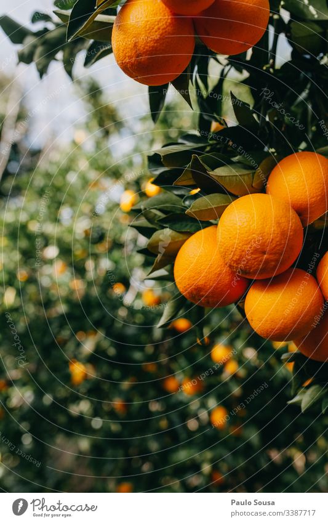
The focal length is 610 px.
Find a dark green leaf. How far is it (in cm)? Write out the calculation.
Position in the image: (182, 223)
Endpoints: (159, 220), (207, 226)
Apparent size = √((207 - 159)² + (226 - 220)²) = 48 px
Real size ≈ 5.1 cm
Depth = focal length · real size / apparent size = 610 · 5.1 / 48 = 64.8 cm
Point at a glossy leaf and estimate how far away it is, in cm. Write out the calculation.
Position in the image: (209, 207)
Endpoints: (186, 214), (234, 198)
Apparent size = √((234 - 186)² + (214 - 198)²) = 51 px
Real size ≈ 4.8 cm
Depth = focal length · real size / apparent size = 610 · 4.8 / 51 = 57.4 cm
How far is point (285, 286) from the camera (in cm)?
55.6
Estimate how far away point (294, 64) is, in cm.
67.8
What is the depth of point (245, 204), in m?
0.546
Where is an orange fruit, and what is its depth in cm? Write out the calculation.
Position in the image: (259, 236)
Endpoints: (218, 225), (301, 247)
Apparent size = √((301 - 218)² + (247 - 225)²) = 86 px
Real size ≈ 7.6 cm
Depth = focal length · real size / apparent size = 610 · 7.6 / 86 = 53.9 cm
